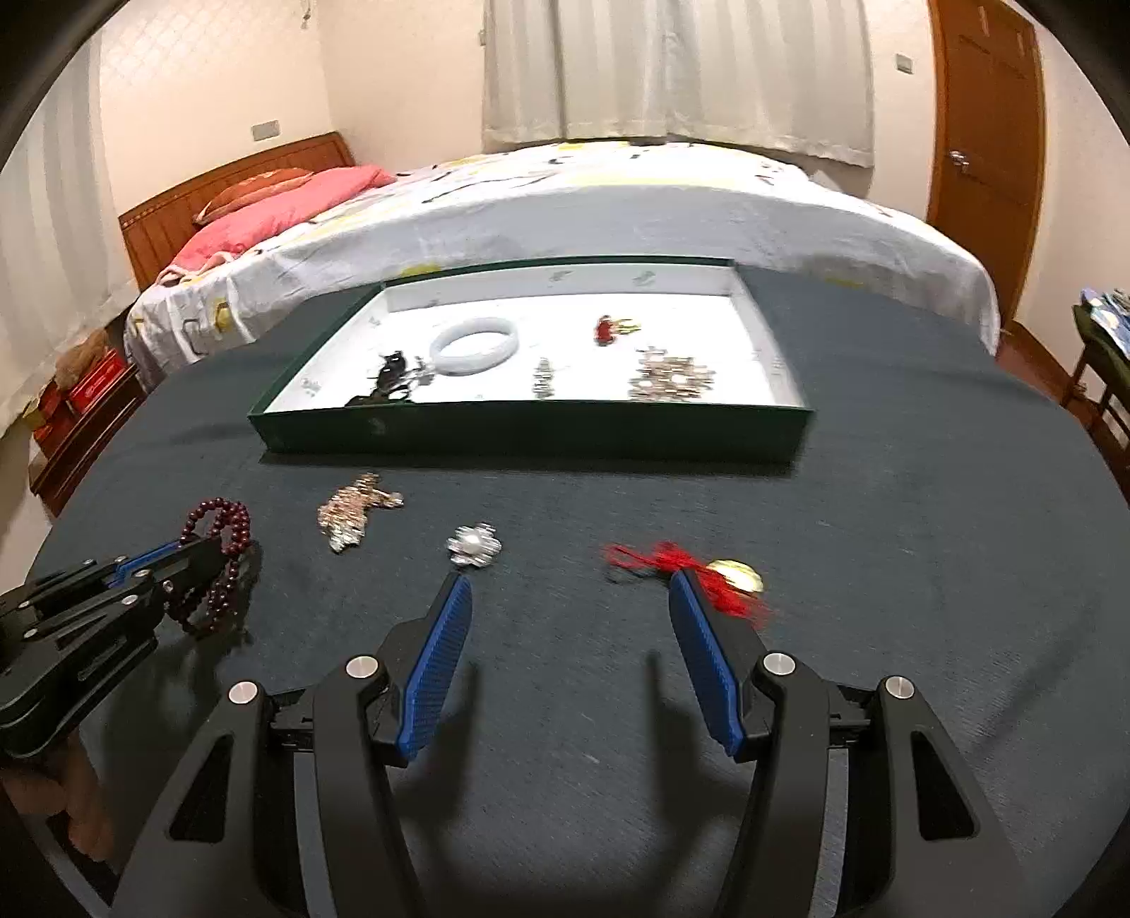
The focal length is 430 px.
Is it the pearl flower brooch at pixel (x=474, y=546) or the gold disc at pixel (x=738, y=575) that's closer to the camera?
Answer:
the gold disc
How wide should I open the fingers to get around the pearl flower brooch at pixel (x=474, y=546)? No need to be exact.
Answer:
~2 cm
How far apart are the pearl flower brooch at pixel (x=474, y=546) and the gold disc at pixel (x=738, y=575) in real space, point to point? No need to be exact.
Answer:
~11 cm
